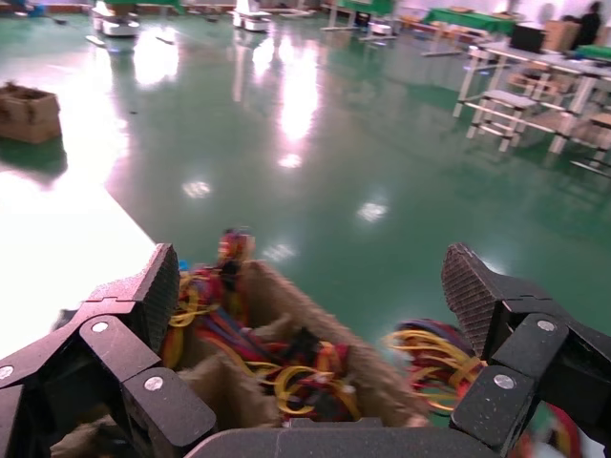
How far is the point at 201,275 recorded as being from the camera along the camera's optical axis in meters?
0.412

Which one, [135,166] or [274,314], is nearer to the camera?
[274,314]

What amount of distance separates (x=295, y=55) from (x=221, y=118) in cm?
246.0

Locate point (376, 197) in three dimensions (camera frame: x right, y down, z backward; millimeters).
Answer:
(463, -203, -2772)

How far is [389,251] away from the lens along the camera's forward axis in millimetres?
2313

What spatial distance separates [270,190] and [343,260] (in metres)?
0.747

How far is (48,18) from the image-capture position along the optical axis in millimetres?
5423

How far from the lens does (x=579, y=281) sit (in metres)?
2.349

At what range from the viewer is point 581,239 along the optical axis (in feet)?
8.917

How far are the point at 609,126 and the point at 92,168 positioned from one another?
3.942 meters

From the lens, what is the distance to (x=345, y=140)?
345.1 cm

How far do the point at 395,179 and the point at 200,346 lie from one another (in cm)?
273.8

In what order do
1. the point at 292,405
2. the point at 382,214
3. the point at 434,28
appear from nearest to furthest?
1. the point at 292,405
2. the point at 382,214
3. the point at 434,28

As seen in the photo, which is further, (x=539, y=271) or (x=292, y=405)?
(x=539, y=271)

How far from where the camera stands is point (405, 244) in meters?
2.392

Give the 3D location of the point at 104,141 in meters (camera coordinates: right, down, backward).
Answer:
(-1.409, -0.613, -2.838)

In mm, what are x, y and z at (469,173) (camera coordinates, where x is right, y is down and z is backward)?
(1261, -431, -3291)

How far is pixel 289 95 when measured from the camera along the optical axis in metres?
4.132

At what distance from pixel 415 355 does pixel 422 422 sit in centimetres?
6.7

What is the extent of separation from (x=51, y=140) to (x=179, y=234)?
1.378 m

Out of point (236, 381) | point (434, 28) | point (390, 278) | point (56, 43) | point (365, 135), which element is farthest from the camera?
point (434, 28)

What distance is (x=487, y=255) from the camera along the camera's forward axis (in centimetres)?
241.9

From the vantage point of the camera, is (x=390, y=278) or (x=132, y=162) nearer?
(x=390, y=278)
